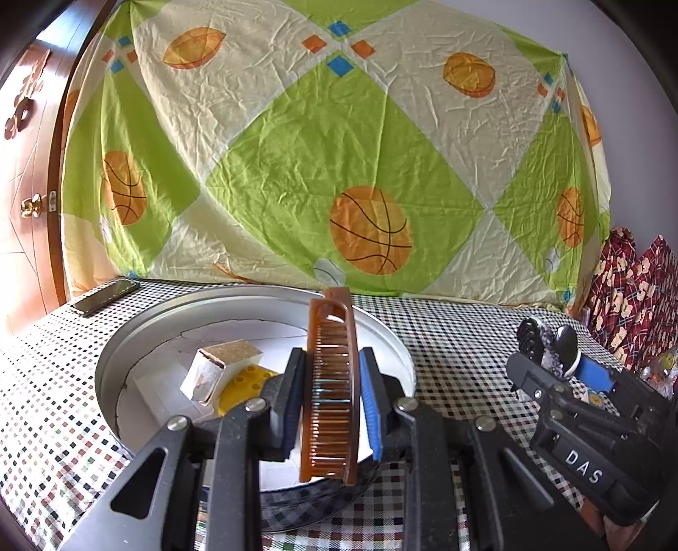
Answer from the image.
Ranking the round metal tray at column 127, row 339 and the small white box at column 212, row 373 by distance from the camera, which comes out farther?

the round metal tray

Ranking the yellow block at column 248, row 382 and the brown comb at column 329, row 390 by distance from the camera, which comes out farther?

the yellow block

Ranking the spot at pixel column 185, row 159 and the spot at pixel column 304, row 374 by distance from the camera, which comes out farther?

the spot at pixel column 185, row 159

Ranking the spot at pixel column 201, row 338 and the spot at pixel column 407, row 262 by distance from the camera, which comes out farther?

the spot at pixel column 407, row 262

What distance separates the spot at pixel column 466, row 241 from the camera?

46.4 cm

